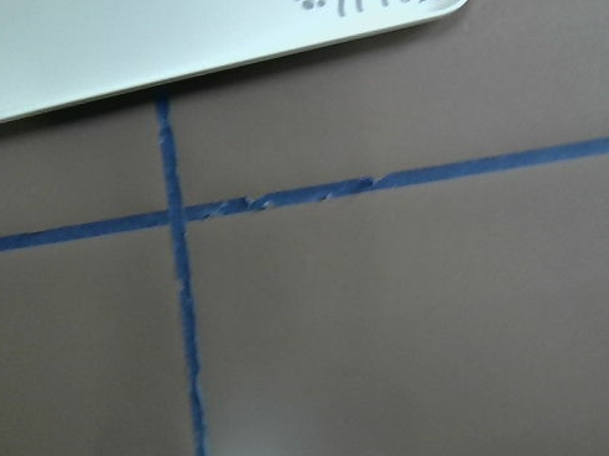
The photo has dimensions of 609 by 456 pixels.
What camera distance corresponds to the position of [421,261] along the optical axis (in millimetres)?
356

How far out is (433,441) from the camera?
0.352 m

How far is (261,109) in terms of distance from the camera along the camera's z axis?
1.223 feet

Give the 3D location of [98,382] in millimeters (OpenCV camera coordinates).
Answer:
(-132, 99, 382)

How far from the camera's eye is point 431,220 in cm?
35.6

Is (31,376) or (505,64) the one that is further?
(31,376)

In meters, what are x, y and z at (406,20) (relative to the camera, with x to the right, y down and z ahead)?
(0.064, -0.131, 0.351)

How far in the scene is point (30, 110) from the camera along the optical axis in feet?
1.255

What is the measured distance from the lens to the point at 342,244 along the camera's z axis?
0.363 meters

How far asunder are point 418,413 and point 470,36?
0.787 feet

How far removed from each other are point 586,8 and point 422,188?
15.5 cm

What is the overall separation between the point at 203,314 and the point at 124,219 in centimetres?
8.2

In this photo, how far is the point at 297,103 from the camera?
14.55 inches

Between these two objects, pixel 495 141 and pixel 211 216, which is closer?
pixel 495 141

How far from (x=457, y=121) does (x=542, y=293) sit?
4.69 inches

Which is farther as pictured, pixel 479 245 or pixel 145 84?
pixel 145 84

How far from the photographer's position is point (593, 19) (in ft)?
1.133

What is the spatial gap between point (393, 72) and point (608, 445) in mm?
264

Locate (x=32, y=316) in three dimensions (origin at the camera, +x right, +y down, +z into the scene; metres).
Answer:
(-0.177, 0.058, 0.390)

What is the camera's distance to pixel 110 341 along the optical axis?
382mm

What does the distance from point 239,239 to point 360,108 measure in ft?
0.377
